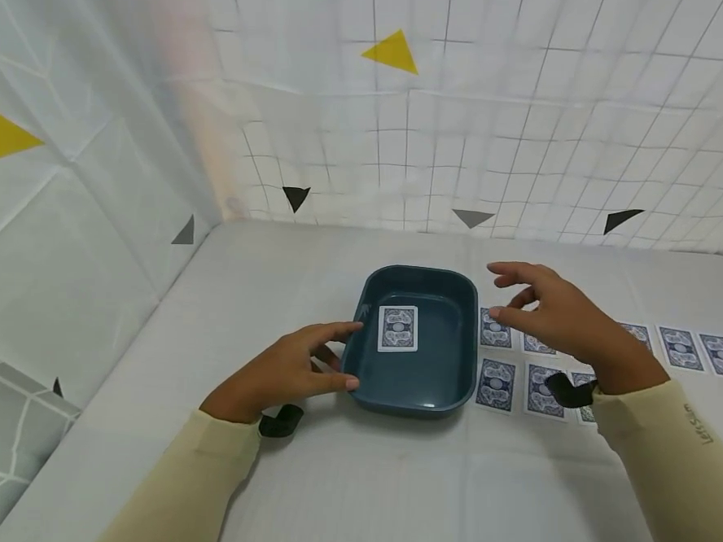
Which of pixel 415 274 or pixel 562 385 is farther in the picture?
pixel 415 274

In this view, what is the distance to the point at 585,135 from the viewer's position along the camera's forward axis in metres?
0.545

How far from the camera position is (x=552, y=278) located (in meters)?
0.383

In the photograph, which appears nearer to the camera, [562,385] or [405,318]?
[562,385]

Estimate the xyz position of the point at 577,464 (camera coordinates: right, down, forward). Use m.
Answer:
(0.254, 0.253, 0.424)

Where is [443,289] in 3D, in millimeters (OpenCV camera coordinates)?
(136, 35, 628)

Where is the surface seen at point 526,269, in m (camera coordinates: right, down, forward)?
(0.182, -0.002, 0.409)

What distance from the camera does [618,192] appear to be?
0.608 metres

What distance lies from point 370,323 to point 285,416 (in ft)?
0.620

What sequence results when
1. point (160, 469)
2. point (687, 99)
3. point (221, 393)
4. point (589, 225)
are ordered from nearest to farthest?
1. point (160, 469)
2. point (221, 393)
3. point (687, 99)
4. point (589, 225)

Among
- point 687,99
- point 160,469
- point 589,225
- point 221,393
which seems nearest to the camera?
point 160,469

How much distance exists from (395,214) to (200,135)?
34.0 cm

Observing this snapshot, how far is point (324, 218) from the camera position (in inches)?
29.88

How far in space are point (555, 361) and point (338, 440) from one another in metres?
0.322

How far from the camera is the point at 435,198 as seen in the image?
68.1cm

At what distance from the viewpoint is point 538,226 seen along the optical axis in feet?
2.271

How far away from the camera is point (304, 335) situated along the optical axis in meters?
0.465

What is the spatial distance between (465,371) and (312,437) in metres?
0.215

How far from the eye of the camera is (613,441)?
0.327m

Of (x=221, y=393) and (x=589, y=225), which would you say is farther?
(x=589, y=225)

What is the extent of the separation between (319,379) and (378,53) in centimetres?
44.6

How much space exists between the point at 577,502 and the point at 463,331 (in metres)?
0.263

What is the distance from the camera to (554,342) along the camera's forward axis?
364 millimetres
